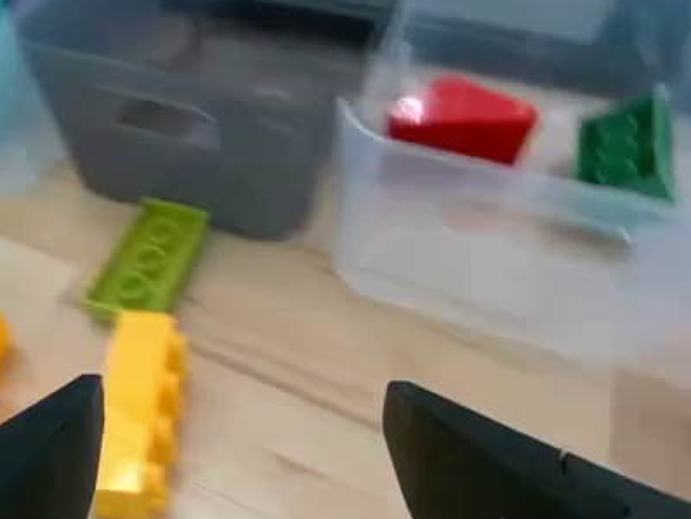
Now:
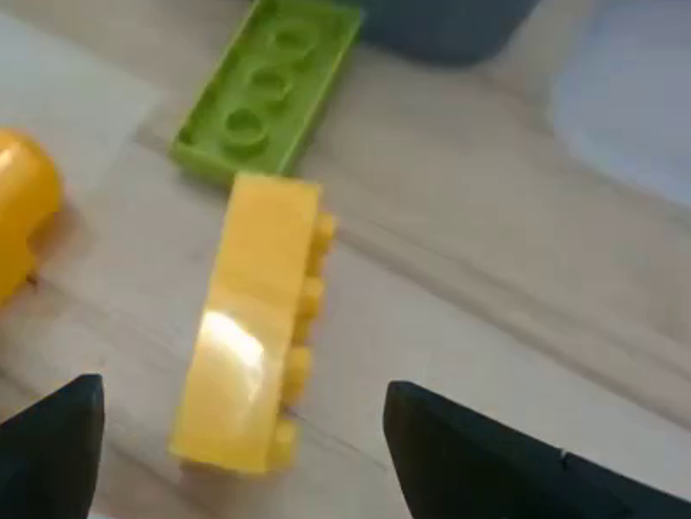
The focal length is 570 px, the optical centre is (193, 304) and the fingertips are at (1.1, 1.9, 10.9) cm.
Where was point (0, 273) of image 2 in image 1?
out of view
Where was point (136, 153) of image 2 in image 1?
[60, 309]
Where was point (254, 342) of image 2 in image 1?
[131, 416]
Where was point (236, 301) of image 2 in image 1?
[121, 392]
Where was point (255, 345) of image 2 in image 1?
[132, 418]
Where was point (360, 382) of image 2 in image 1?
[218, 449]
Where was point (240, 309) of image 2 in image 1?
[123, 397]
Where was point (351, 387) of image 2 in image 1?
[211, 448]
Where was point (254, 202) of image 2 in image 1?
[130, 328]
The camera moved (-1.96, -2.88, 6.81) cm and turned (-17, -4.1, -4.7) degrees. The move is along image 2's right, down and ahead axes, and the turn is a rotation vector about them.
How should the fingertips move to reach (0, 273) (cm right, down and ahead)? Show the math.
Match in image 1: out of view, so can't triangulate
Depth ~ 14.5 cm
Right of the camera = (x - centre x) * depth / focal length = (0 - 193) * 14.5 / 570 = -4.9 cm
Down from the camera = (y - centre y) * depth / focal length = (273 - 304) * 14.5 / 570 = -0.8 cm
Offset = (right, down, depth) - fingertips = (-4.9, -0.8, 14.5) - (1.1, 1.9, 10.9) = (-6.0, -2.7, 3.6) cm
Is that point where the fingertips would close? no
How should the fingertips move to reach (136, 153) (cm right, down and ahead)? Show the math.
Match in image 1: (60, 309)
Lens distortion: small
With the camera's turn undone = (60, 309) rotated by (17, 4.1, 4.7) degrees = (105, 127)
Parallax in x = 105 - 136 = -31 px
Pixels from centre = 105 - 193 = -88 px
Depth = (focal length * move right - pixels from centre * move ahead) / parallax = (570 * (-1.96) - (-88) * 6.81) / (-31) = (-1117.2 - (-599.28)) / (-31) = -517.92 / (-31) = 16.7 cm
Right of the camera = (x - centre x) * depth / focal length = (136 - 193) * 16.7 / 570 = -1.7 cm
Down from the camera = (y - centre y) * depth / focal length = (153 - 304) * 16.7 / 570 = -4.4 cm
Offset = (right, down, depth) - fingertips = (-1.7, -4.4, 16.7) - (1.1, 1.9, 10.9) = (-2.8, -6.3, 5.8) cm
Is that point where the fingertips would close? no
